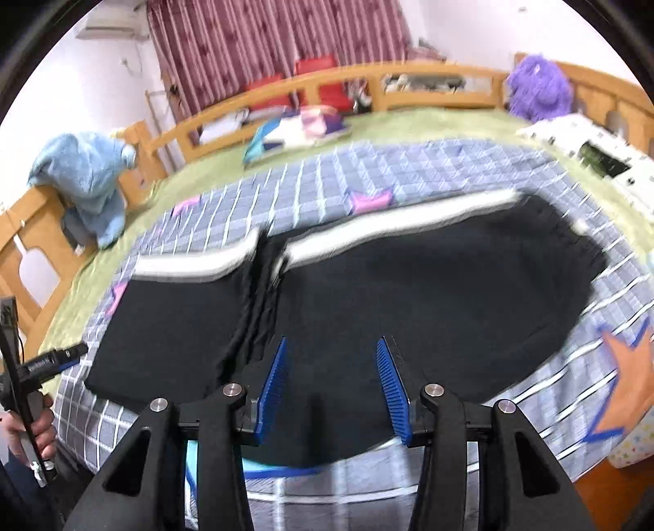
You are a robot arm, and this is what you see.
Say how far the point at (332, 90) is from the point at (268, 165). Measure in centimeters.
About 164.1 cm
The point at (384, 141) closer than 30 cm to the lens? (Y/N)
N
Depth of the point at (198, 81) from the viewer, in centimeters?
About 160.9 cm
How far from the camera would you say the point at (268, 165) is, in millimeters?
About 677 mm
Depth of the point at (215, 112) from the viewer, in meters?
About 0.862 m
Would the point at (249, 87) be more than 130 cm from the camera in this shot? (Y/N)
Y
